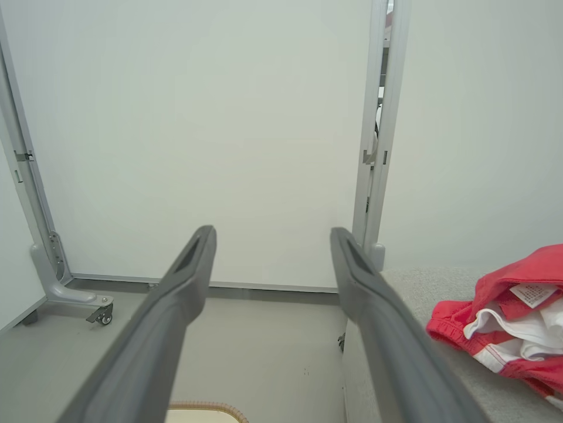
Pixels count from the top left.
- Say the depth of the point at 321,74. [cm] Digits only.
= 70.0
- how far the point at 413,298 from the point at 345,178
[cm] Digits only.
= 41.1
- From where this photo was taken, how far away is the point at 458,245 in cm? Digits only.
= 81.6
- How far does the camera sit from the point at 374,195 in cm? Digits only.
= 79.1
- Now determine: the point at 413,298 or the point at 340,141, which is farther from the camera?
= point at 340,141
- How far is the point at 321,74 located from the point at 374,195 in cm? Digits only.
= 33.8
